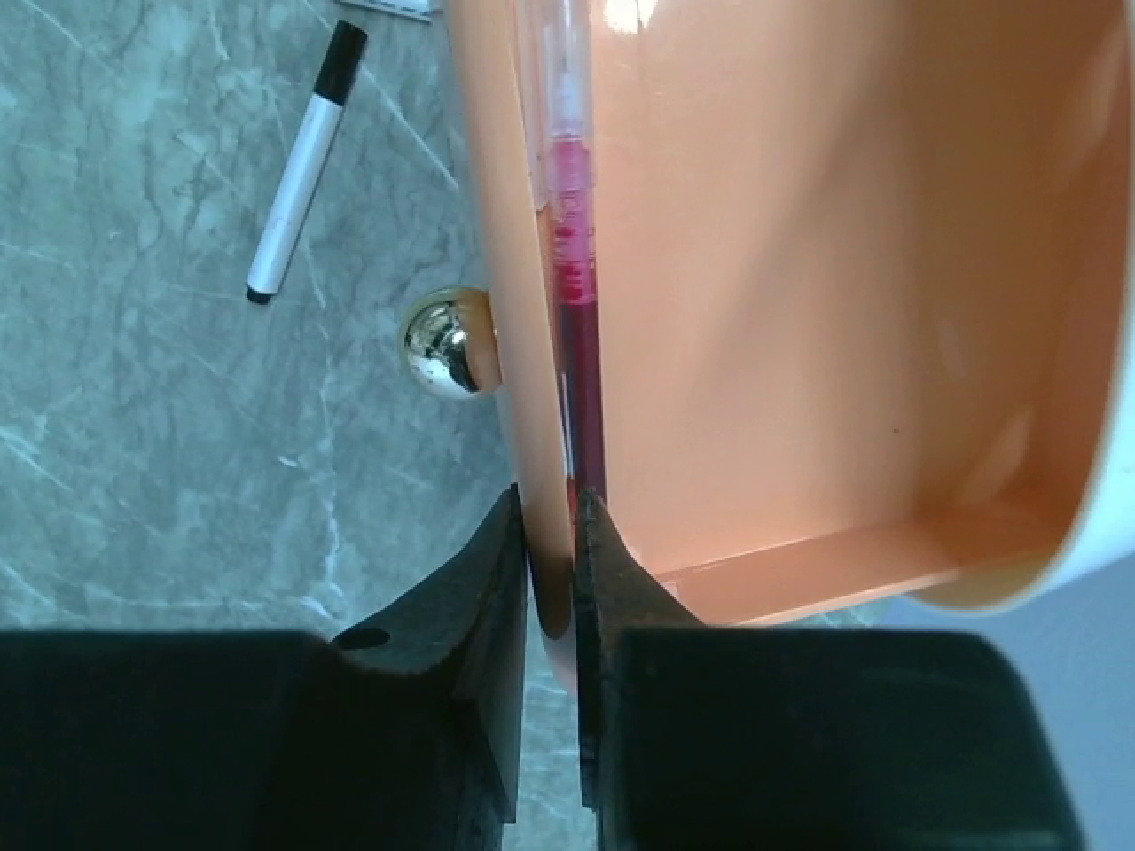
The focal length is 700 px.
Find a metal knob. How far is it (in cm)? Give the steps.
Location: (447, 343)
Edge pixels: (441, 292), (457, 399)
Span in pixels = sqrt((457 - 441)**2 + (399 - 292)**2) = 108 px
Physical span ~ 2.3 cm
Distance = focal length * physical span / span in pixels = 700 * 2.3 / 108 = 14.9 cm
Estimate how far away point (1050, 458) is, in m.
0.223
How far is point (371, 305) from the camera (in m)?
0.331
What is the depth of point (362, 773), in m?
0.047
